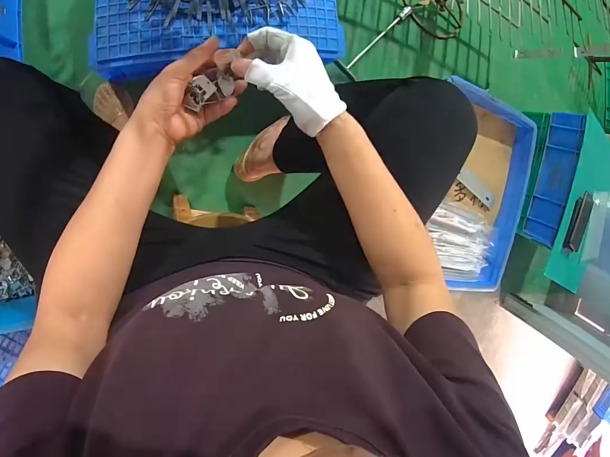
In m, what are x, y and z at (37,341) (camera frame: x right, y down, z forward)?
(-0.222, 0.094, 0.223)

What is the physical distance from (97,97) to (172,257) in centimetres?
46.6

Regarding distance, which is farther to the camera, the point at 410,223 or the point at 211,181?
the point at 211,181

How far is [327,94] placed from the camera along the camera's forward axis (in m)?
0.342

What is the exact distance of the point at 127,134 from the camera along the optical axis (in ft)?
1.036

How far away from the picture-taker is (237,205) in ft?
2.619

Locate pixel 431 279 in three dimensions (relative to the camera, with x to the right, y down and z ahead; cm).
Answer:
(14.1, 5.4, 37.0)

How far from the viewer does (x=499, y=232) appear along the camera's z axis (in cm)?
75.0

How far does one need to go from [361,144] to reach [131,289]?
0.291 m

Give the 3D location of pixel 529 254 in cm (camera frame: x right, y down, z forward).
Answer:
(91.1, 8.3, 121.3)

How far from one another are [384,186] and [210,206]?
0.501m

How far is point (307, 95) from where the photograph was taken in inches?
13.00

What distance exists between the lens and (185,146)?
750 mm

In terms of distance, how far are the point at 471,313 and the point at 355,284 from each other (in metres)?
1.035

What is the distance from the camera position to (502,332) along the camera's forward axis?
135.4 cm

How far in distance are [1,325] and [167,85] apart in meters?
0.563

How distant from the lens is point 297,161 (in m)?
0.668

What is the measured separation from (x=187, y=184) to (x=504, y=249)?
74.9 cm

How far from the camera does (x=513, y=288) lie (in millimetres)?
1303
